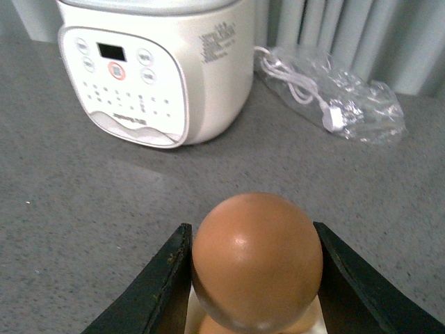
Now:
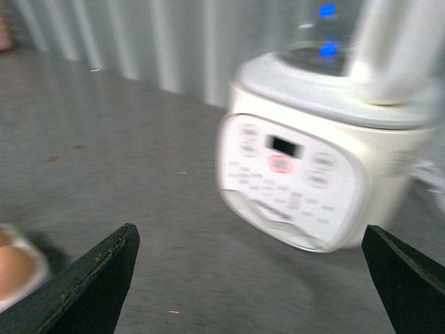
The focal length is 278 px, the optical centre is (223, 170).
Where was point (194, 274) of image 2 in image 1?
[74, 192]
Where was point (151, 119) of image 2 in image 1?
[24, 70]
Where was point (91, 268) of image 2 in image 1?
on the gripper
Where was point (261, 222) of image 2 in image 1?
[127, 134]
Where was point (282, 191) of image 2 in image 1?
[129, 97]
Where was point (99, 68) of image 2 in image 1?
out of view
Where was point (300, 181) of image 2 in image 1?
[136, 82]
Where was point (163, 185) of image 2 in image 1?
[40, 128]
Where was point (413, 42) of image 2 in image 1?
out of view
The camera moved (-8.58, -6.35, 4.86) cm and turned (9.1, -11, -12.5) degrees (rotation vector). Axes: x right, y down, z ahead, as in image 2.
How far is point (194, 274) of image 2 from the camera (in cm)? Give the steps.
Match in image 1: (74, 192)
Lens distortion: small
Corrected for the turn = (74, 192) rotated by (-9.1, 11, 12.5) degrees = (129, 208)
Parallax in y = 208 − 274 = -66 px
Pixels from centre = 208 − 170 = 38 px
Depth = (focal length × move down − pixels from centre × move ahead) ÷ parallax = (278 × (-6.35) − 38 × 4.86) ÷ (-66) = (-1765.3 − 184.68) ÷ (-66) = -1949.98 ÷ (-66) = 29.5 cm
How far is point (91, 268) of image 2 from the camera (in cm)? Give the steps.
Match in image 1: it moves with the camera, so can't triangulate
Depth by eye ≈ 7.3 cm
